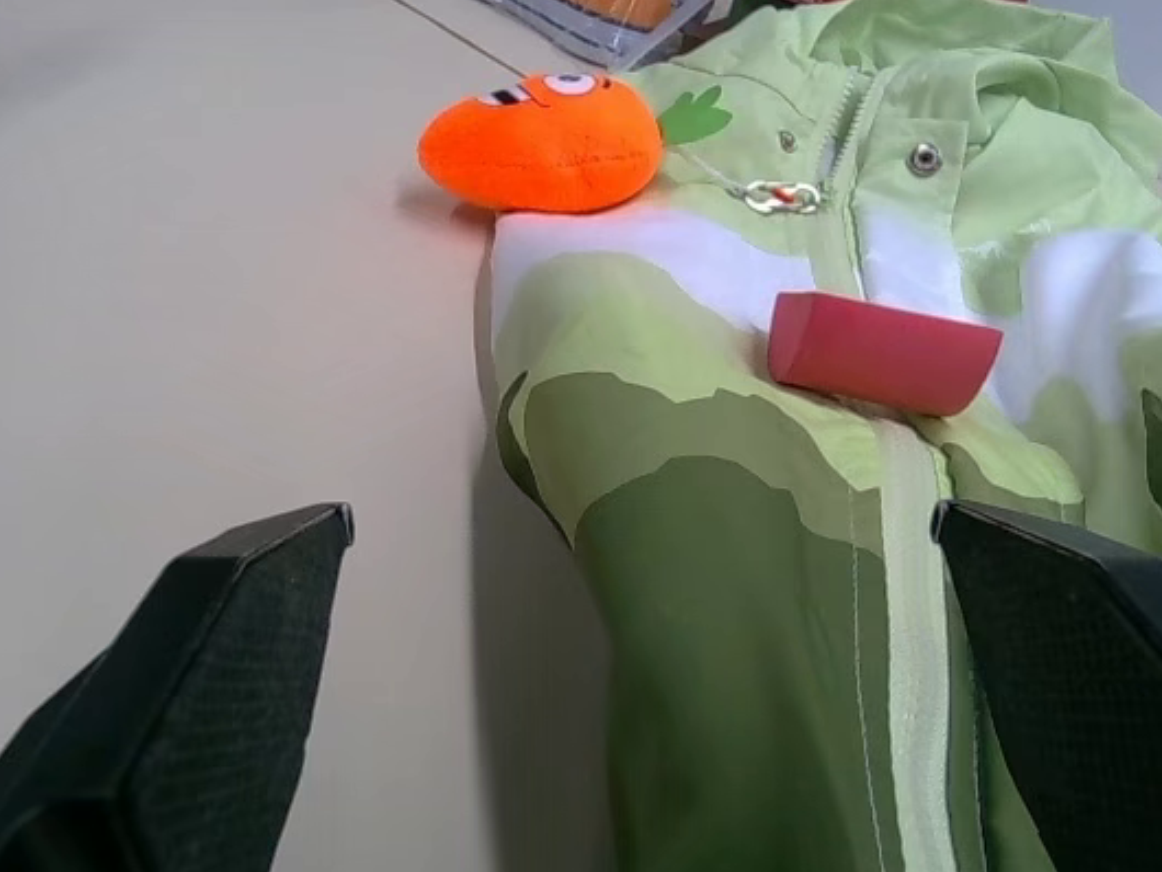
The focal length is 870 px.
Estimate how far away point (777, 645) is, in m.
0.132
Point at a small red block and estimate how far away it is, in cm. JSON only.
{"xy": [884, 353], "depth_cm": 19.9}
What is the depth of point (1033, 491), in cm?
20.2
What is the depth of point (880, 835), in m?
0.116
